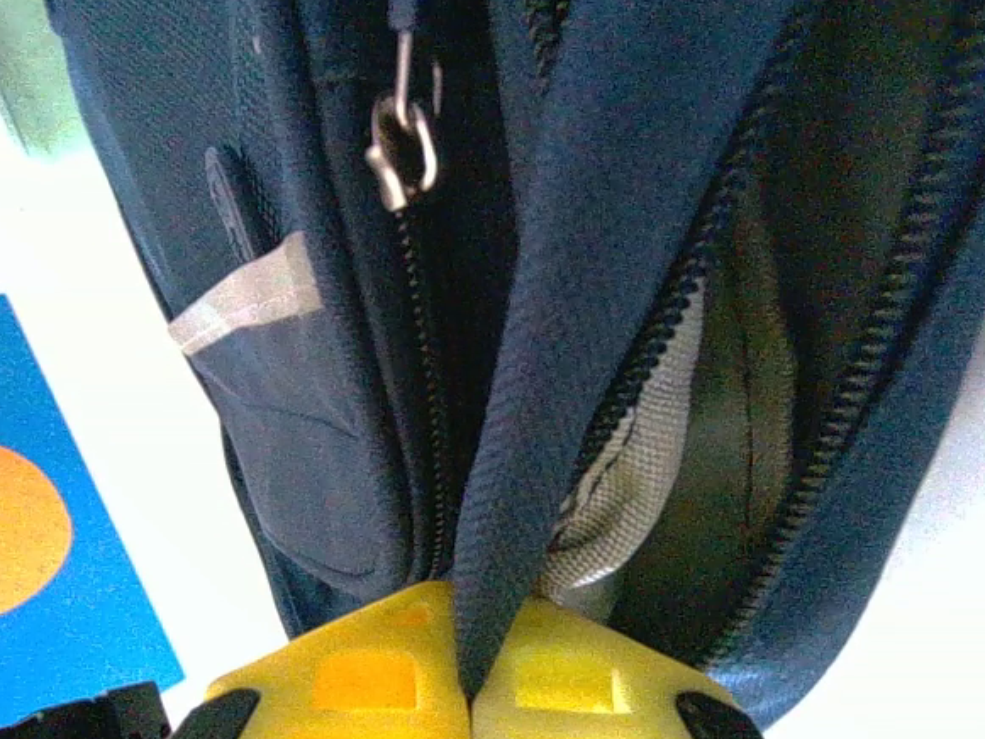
The gripper should point straight at the bag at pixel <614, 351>. How far must it move in each in-plane direction? -> Needs 1.5cm right and 4.4cm up to point at the bag.
What 3D move, in the hand's own frame, puts the fingertips on the zipper track at pixel <926, 241>? -> Head 5.1cm right, 5.3cm up and 0.4cm forward.
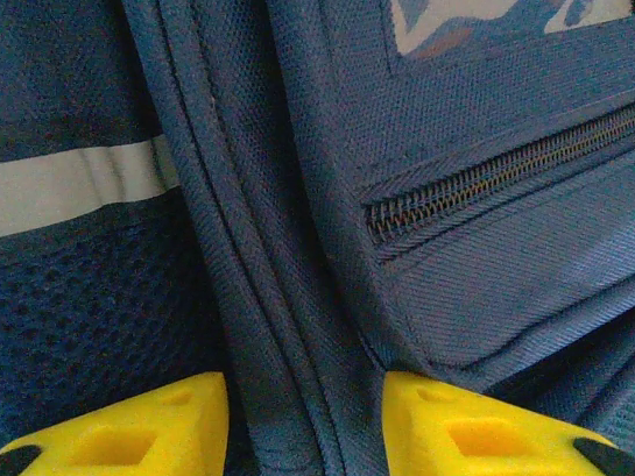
The gripper should point straight at the zipper at pixel <394, 217>. How far must it move in each in-plane direction? -> Needs 1.7cm right and 3.4cm up to point at the zipper at pixel <394, 217>.
